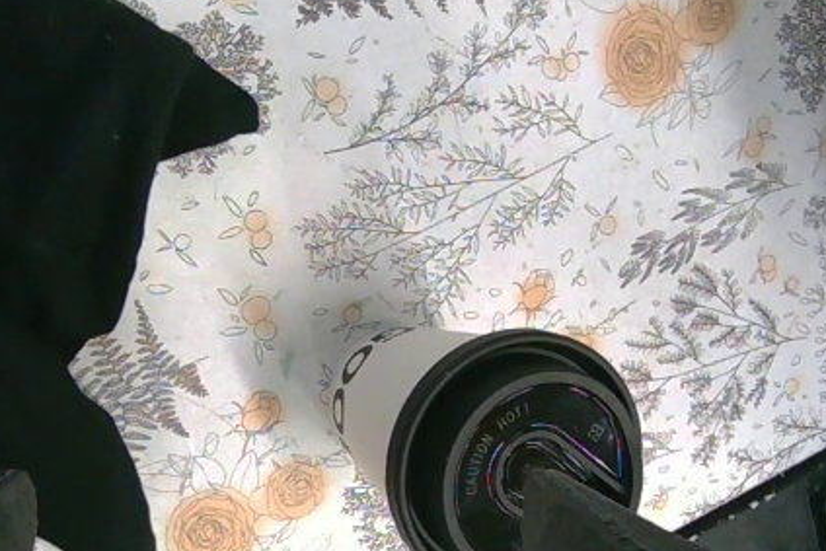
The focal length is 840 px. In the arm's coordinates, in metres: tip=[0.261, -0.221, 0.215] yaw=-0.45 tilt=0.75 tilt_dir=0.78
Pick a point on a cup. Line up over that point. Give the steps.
Cup: at (464, 411)
Going straight down, the gripper lands at: (138, 335)
Offset right in the image ≈ 0.082 m
Offset up in the image ≈ -0.011 m
Image right, in the arm's axes = (cos(yaw), sin(yaw)) = (cos(-0.45), sin(-0.45)) = (0.900, -0.435)
Image up, in the arm's axes = (-sin(yaw), cos(yaw)) = (0.435, 0.900)
Move = offset right × image right + offset up × image up = 0.082 × (0.900, -0.435) + (-0.011) × (0.435, 0.900) = (0.069, -0.046) m
Goal = tip + move = (0.261, -0.221) + (0.069, -0.046) = (0.330, -0.267) m
Distance to move = √(0.069² + (-0.046)²) = 0.083 m
Already lined up (within 0.02 m)? 0.083 ≥ 0.02, so no
